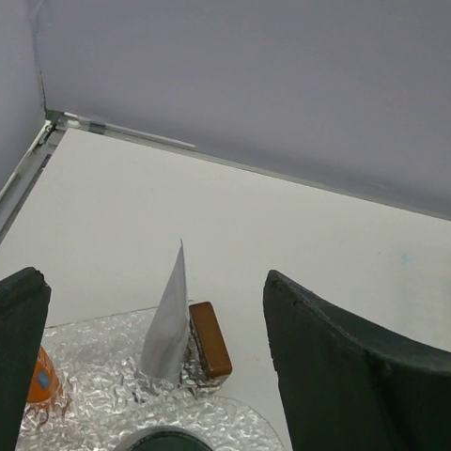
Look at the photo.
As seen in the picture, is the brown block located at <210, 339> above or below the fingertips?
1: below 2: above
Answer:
1
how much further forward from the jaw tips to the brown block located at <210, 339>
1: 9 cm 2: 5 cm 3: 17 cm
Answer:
2
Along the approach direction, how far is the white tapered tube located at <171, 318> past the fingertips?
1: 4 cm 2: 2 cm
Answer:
1
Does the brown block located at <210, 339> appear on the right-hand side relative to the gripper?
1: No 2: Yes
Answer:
2
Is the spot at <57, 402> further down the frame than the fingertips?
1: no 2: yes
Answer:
2
